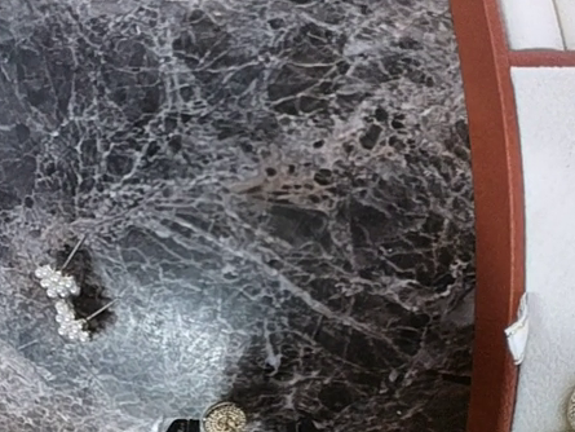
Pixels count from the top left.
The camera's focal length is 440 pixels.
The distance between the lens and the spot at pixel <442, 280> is 0.098 m.
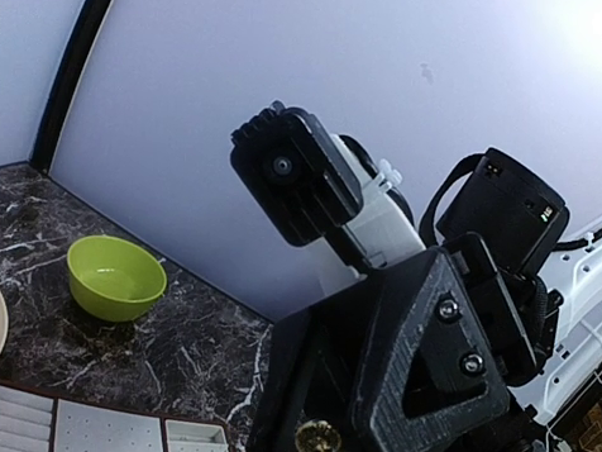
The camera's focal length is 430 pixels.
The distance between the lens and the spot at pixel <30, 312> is 0.374 m.
